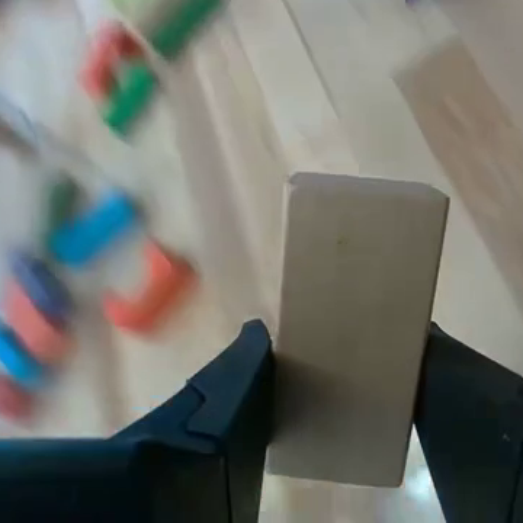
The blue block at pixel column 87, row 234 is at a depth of 0.382 m.
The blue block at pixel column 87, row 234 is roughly 0.034 m across.
